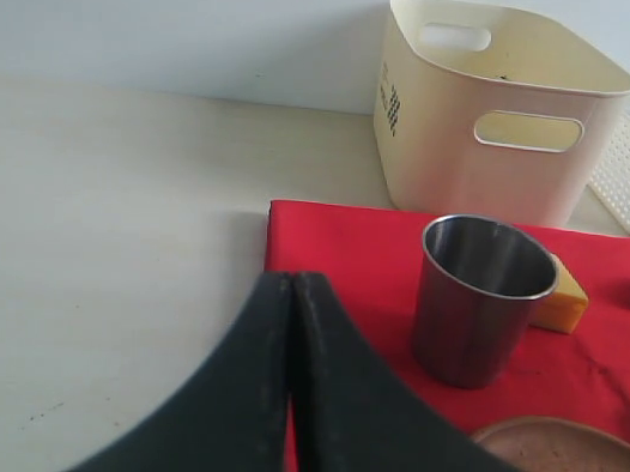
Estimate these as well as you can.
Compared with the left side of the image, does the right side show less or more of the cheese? more
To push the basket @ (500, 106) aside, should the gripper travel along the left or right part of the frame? right
